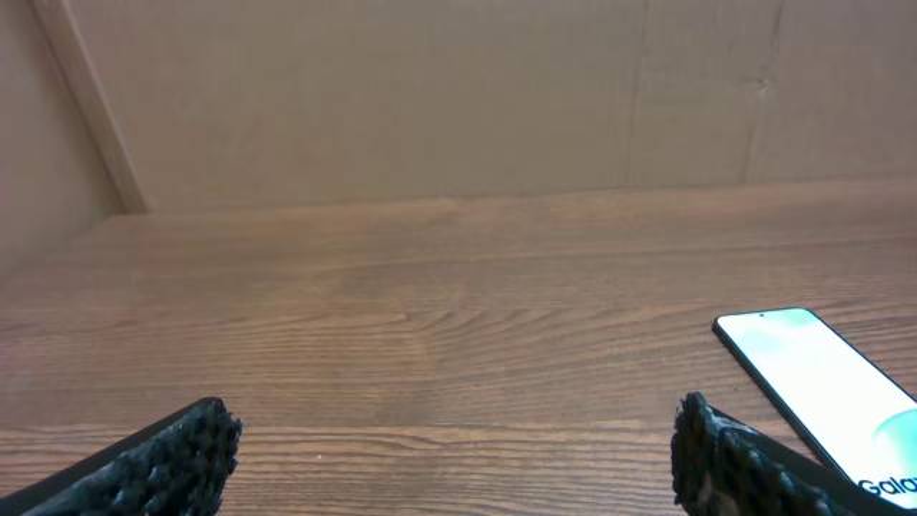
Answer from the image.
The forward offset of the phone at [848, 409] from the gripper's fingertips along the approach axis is 14.0 cm.
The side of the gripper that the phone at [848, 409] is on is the right.
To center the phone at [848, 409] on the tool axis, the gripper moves 23.6 cm to the right and 13.2 cm down.
